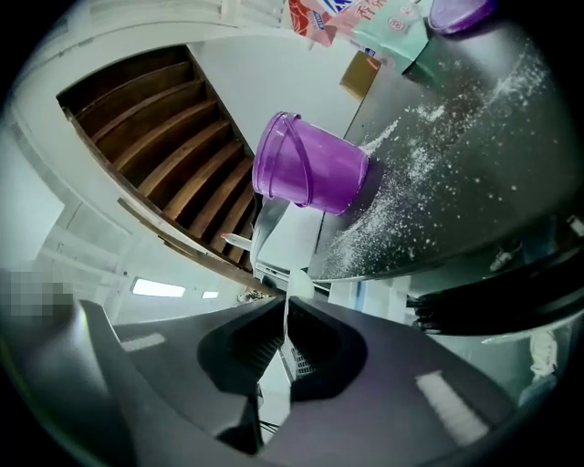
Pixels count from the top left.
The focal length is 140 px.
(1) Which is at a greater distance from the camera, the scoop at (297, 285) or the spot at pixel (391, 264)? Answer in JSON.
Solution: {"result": "scoop at (297, 285)"}
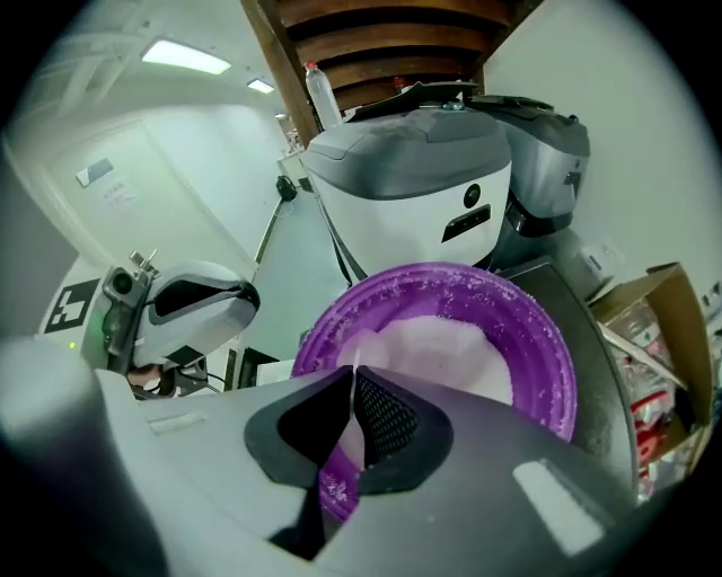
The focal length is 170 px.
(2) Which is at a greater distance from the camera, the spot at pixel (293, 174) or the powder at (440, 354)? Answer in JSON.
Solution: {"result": "spot at pixel (293, 174)"}
